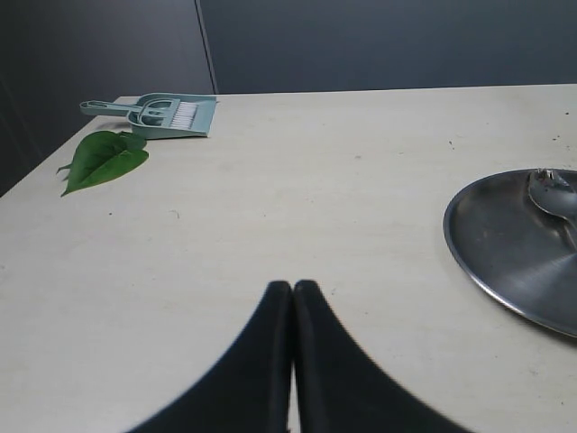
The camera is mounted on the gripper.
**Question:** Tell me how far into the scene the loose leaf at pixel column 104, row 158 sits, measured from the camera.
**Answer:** The z-distance from the camera to the loose leaf at pixel column 104, row 158 is 545mm.

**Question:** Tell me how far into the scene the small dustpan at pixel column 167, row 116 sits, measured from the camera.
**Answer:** The z-distance from the camera to the small dustpan at pixel column 167, row 116 is 617mm.

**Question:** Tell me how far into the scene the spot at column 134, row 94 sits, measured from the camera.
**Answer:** The z-distance from the camera to the spot at column 134, row 94 is 1130mm.

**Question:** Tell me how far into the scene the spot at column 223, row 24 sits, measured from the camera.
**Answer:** The z-distance from the camera to the spot at column 223, row 24 is 947mm.

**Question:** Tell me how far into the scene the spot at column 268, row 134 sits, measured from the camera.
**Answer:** The z-distance from the camera to the spot at column 268, row 134 is 576mm.

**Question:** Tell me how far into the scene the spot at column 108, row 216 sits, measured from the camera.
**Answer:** The z-distance from the camera to the spot at column 108, row 216 is 458mm.

